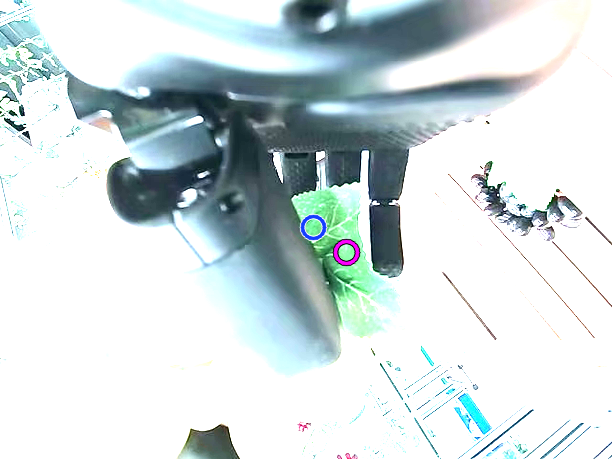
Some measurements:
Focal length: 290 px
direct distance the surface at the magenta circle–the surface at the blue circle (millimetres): 15
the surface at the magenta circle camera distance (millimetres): 105
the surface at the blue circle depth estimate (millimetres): 105
